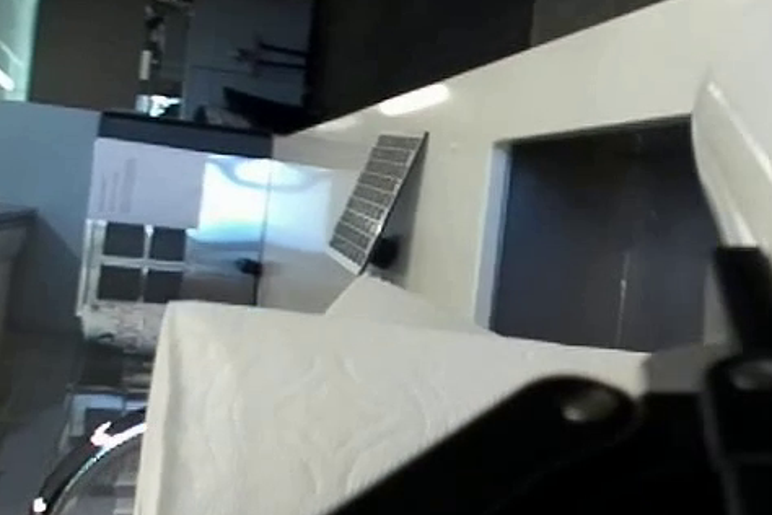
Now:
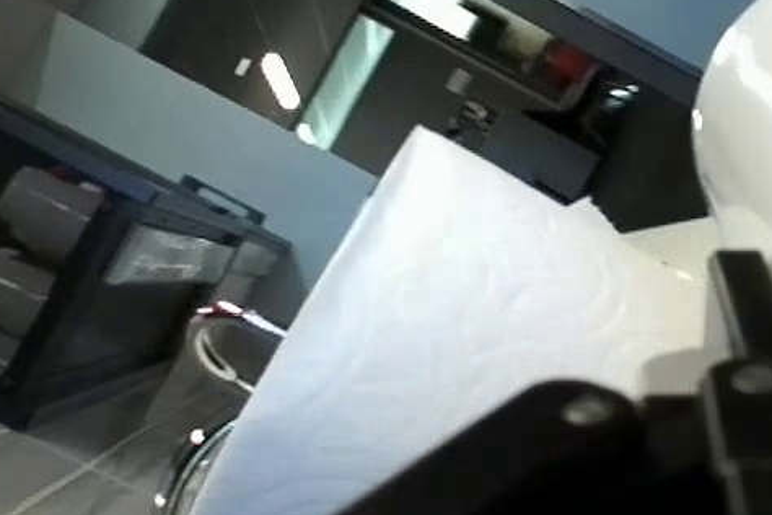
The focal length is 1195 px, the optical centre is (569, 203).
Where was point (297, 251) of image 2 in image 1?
[43, 214]
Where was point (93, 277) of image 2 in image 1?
out of view
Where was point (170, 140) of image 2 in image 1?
out of view
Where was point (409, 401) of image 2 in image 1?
out of view
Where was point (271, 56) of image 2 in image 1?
out of view
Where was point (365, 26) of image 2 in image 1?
out of view
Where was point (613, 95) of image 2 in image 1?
out of view
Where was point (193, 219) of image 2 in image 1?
out of view
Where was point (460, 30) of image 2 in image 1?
out of view
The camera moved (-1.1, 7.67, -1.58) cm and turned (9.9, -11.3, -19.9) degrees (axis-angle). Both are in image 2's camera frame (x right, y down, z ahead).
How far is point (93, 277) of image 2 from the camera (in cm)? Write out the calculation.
Same point in image 1: out of view, so can't triangulate
Estimated depth ≈ 147.6 cm
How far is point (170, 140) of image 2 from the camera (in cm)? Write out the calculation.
Same point in image 1: out of view, so can't triangulate
Estimated depth ≈ 326.2 cm
